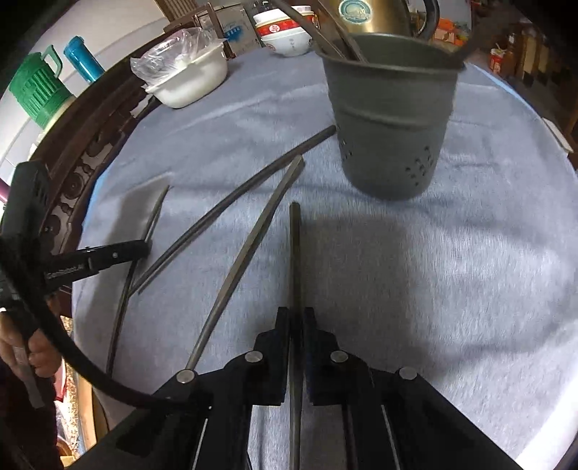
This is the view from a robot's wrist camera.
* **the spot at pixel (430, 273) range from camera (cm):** 11.8
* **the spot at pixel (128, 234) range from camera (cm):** 21.4
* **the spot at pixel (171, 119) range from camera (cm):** 32.0
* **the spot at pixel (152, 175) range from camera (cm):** 24.7
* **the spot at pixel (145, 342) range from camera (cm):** 15.4
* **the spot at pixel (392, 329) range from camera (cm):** 11.4
